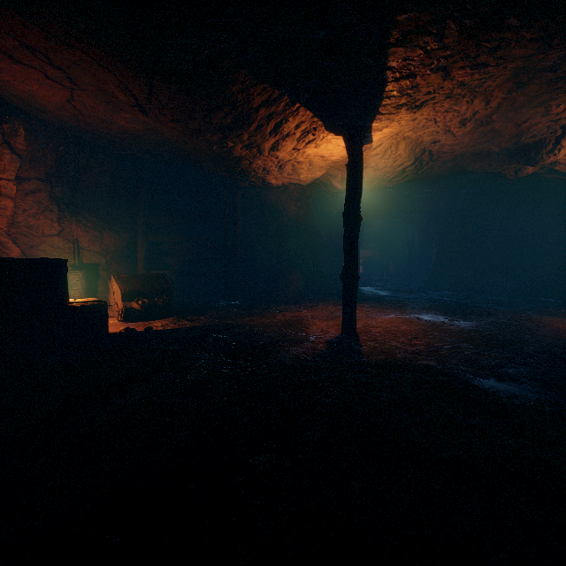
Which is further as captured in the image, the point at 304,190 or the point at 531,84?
the point at 304,190

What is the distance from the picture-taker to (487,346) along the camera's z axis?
600cm

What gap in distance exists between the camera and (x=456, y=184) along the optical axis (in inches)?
511

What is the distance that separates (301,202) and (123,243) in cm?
727

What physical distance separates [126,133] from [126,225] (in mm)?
4023

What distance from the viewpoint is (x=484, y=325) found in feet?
24.2

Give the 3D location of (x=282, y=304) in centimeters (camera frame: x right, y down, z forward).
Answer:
(-2, 82, 1072)

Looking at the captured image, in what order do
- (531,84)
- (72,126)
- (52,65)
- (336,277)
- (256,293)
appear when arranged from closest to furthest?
(52,65) → (531,84) → (72,126) → (256,293) → (336,277)

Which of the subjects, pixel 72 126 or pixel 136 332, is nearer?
pixel 136 332

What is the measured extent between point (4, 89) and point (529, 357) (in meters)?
11.8

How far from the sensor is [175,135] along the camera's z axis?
6.51 metres

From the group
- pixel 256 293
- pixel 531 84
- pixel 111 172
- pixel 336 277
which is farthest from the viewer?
pixel 336 277

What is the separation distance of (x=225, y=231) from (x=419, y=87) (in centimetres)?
774

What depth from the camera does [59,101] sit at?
6.06 meters

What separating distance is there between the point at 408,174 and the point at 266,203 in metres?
5.65

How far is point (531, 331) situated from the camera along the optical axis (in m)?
6.91

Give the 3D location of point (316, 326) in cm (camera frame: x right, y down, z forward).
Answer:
(87, 115, 745)

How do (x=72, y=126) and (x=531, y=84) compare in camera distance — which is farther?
(x=72, y=126)

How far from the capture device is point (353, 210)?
6438 millimetres

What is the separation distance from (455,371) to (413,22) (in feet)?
15.8

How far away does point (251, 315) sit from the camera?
345 inches

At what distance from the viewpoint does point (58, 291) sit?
5.45 meters

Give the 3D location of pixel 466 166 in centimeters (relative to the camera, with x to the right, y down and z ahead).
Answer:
(607, -385, 937)
